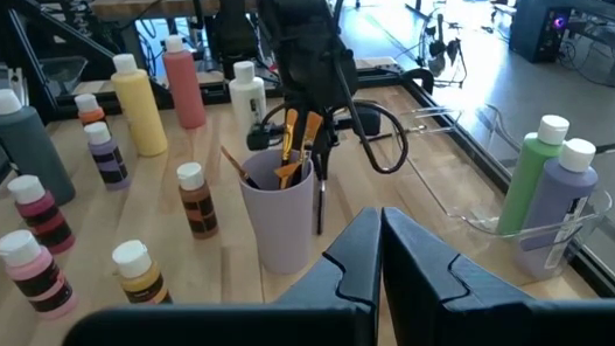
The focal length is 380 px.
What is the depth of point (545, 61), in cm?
324.9
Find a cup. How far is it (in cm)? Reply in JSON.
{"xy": [279, 207], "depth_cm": 37.8}
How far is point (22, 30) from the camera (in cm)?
62.3
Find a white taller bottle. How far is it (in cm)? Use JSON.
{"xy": [245, 87], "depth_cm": 52.6}
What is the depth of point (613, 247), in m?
1.573
